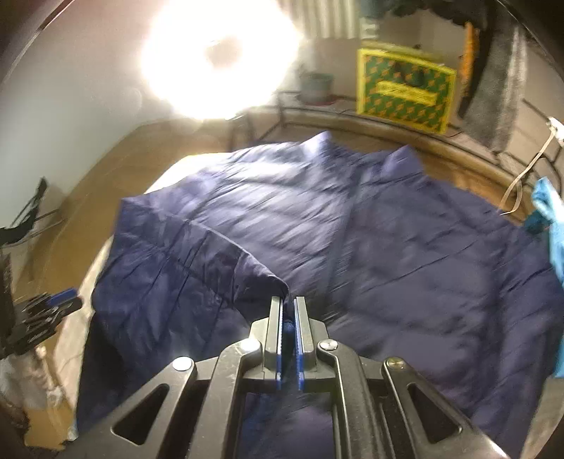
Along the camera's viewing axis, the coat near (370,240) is 24.9 centimetres out.
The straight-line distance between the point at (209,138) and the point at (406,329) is 144.6 centimetres.
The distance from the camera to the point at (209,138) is 124.9 centimetres.
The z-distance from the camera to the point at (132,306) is 22.7 centimetres.
